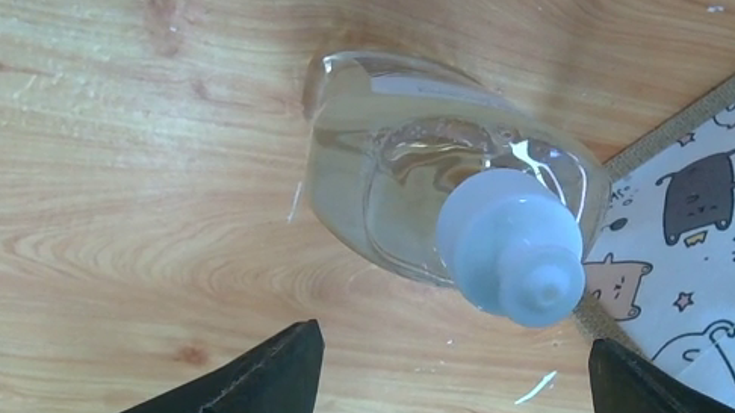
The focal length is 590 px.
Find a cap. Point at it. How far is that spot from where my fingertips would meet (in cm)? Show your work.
Where the fingertips would meet: at (454, 342), depth ~ 14.9 cm
Cap: at (510, 239), depth ~ 12.1 cm
Ahead = object depth - fingertip depth = 12.1 - 14.9 = -2.8 cm
Right of the fingertips ~ 1.2 cm
Down from the fingertips ~ -2.4 cm
Total distance = sqrt(ahead**2 + right**2 + down**2) = sqrt((-2.8)**2 + 1.2**2 + (-2.4)**2) = 3.9 cm
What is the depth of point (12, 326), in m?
0.289
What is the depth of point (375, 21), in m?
0.268
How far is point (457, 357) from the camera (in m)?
0.361
